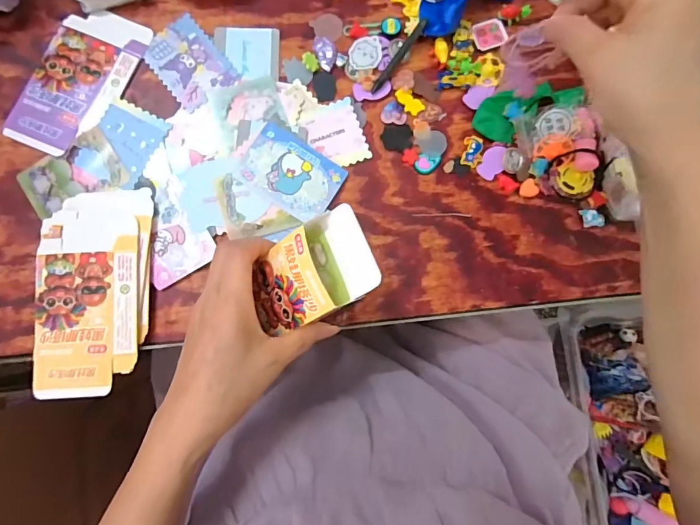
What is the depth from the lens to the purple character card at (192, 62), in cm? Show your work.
Edge pixels: (154, 36), (206, 101)
Actual size across the line of sight ≈ 7.9 cm
Size in the image = √((206 − 154)² + (101 − 36)²) = 83 px
Focal length ≈ 430 px
Depth = focal length × actual size ÷ size in the image = 430 × 7.9 ÷ 83 = 40.9 cm
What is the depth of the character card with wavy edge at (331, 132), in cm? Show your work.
Edge pixels: (321, 104), (344, 167)
Actual size across the line of sight ≈ 6.3 cm
Size in the image = √((344 − 321)² + (167 − 104)²) = 67 px
Depth = focal length × actual size ÷ size in the image = 430 × 6.3 ÷ 67 = 40.4 cm
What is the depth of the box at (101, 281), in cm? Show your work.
Edge pixels: (97, 192), (86, 398)
Actual size across the line of sight ≈ 17.8 cm
Size in the image = √((97 − 86)² + (398 − 192)²) = 206 px
Depth = focal length × actual size ÷ size in the image = 430 × 17.8 ÷ 206 = 37.2 cm
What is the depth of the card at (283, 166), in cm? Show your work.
Edge pixels: (250, 144), (332, 201)
Actual size across the line of sight ≈ 9.2 cm
Size in the image = √((332 − 250)² + (201 − 144)²) = 100 px
Depth = focal length × actual size ÷ size in the image = 430 × 9.2 ÷ 100 = 39.6 cm
